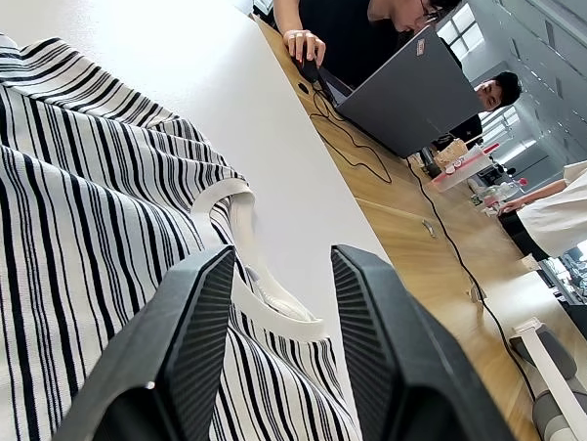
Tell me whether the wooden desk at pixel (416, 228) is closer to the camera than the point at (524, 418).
No
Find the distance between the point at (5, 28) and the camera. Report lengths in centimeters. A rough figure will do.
I'd estimate 21 cm.
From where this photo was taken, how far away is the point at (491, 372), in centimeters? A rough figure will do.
44 cm.
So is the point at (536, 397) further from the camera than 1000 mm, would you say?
No
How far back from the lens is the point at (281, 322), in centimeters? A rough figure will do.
It's 22 cm away.
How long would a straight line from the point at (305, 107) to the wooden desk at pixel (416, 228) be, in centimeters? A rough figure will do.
They're about 32 cm apart.
